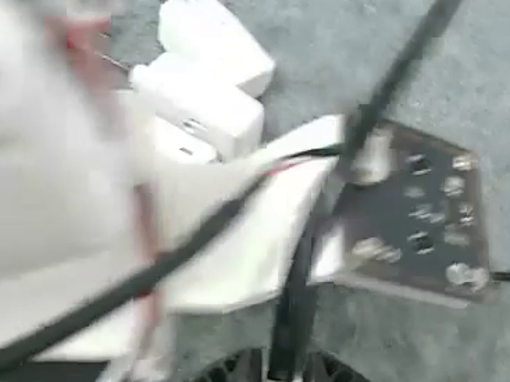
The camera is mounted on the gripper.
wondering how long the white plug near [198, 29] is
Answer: The true length of the white plug near [198, 29], not its pixel size, is 57 mm.
